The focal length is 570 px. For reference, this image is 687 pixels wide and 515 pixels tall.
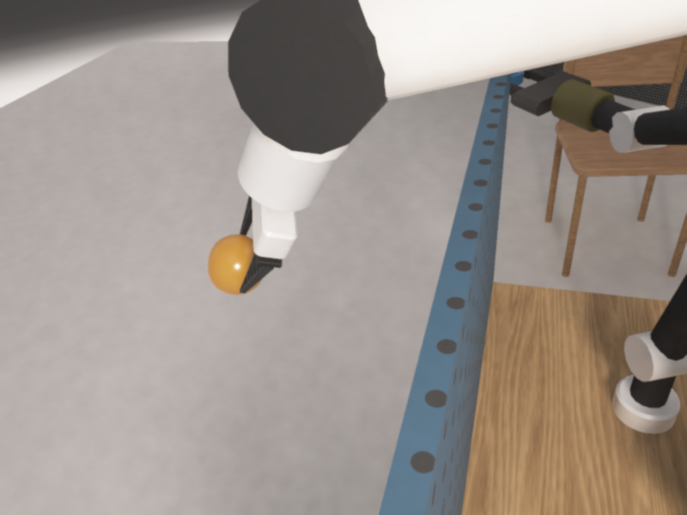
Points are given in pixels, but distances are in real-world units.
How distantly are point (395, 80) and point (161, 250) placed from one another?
7.775 ft

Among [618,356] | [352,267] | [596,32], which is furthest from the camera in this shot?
[352,267]

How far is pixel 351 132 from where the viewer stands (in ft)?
1.228

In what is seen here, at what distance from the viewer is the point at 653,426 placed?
740mm

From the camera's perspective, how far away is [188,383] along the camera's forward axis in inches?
75.17

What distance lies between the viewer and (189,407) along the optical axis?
1825mm

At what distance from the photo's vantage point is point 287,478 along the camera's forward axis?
158.8cm

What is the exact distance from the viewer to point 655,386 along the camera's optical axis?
0.721 meters

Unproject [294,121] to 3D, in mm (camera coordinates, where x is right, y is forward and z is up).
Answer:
(-33, 387, 92)

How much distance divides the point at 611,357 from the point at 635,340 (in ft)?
0.537

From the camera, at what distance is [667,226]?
2.389 metres

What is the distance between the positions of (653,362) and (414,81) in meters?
0.514

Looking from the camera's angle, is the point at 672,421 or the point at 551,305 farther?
the point at 551,305

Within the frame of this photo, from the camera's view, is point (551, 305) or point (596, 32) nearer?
point (596, 32)

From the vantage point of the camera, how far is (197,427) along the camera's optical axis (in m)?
1.759

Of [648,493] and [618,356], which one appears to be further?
[618,356]

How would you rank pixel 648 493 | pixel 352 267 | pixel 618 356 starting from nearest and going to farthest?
pixel 648 493 → pixel 618 356 → pixel 352 267

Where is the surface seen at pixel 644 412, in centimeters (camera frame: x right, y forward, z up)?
(38.9, 74.0, -20.1)

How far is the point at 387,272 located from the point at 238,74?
194.2cm

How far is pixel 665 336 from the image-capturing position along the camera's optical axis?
67.0 cm

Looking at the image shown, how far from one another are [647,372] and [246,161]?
55.2 cm

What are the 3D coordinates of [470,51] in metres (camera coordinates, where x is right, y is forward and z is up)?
(0.075, 0.338, 0.122)

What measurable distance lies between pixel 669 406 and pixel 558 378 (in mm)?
146
